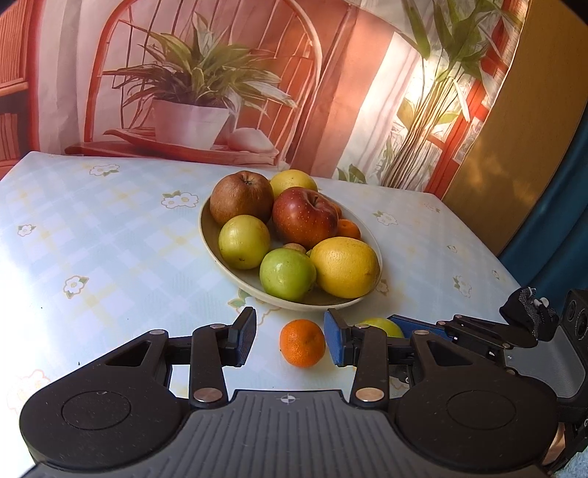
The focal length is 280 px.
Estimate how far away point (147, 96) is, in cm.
37.1
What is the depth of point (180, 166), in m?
0.362
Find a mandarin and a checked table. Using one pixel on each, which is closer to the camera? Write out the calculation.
Mandarin: at (303, 342), depth ≈ 17.7 cm
Checked table: at (110, 239), depth ≈ 22.5 cm
Compare the depths: 17.7 < 22.5
Answer: mandarin
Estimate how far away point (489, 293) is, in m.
0.351
